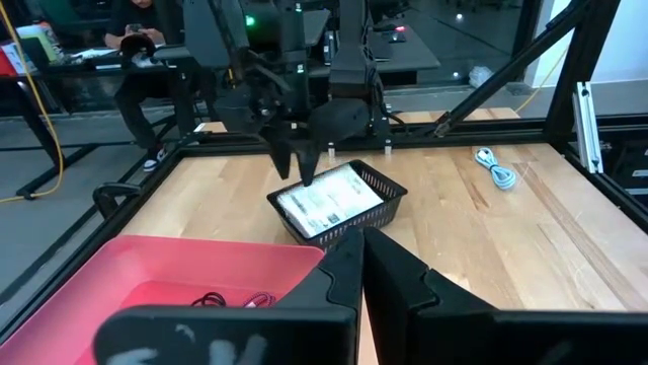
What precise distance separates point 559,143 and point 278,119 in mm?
535

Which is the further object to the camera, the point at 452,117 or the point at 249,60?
the point at 452,117

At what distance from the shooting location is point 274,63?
31.9 centimetres

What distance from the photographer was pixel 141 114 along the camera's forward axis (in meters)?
2.280

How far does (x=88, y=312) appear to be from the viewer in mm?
334

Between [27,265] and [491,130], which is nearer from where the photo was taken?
[491,130]

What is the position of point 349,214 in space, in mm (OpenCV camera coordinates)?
(29, 37, 421)

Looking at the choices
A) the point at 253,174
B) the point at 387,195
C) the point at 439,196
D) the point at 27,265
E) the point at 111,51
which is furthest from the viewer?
the point at 111,51

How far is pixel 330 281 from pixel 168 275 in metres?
0.383

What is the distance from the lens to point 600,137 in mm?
592

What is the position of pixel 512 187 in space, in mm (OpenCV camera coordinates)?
(286, 2, 502)

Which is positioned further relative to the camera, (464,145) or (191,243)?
(464,145)

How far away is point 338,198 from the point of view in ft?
1.491

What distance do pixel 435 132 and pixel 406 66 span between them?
1.085 ft

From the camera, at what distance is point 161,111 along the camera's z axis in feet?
9.554

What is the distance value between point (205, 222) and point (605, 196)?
1.966 ft

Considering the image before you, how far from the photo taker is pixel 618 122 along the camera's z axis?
600mm

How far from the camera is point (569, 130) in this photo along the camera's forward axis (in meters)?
0.585

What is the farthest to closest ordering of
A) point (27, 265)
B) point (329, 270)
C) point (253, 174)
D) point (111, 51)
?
point (111, 51) → point (27, 265) → point (253, 174) → point (329, 270)

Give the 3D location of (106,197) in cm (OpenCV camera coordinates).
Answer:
(-36.0, 1.9, 53.2)

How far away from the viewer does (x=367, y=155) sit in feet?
2.024

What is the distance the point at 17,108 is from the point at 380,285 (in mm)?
3064

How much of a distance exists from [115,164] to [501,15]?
3448 mm
